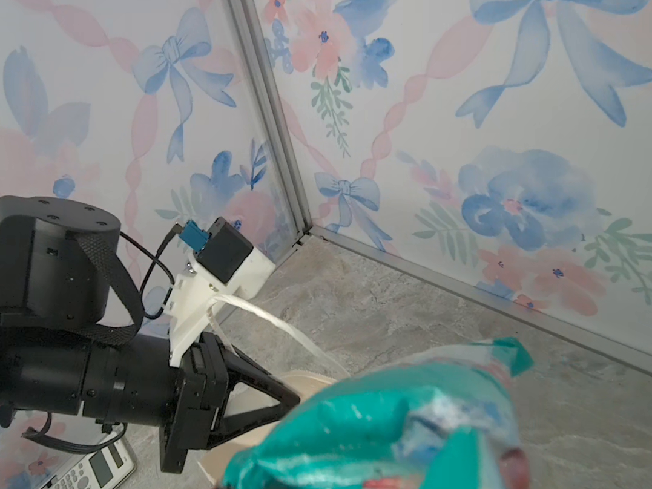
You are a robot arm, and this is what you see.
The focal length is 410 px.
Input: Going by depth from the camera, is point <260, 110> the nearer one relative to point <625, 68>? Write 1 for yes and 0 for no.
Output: 0
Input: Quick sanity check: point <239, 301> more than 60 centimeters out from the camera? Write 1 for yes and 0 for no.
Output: 0
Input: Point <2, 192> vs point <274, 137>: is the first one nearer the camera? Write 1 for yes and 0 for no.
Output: 1
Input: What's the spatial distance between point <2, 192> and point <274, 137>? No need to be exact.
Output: 45 centimeters
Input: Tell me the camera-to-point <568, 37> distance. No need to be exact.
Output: 44 centimeters
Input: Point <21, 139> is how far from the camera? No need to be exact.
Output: 45 centimeters
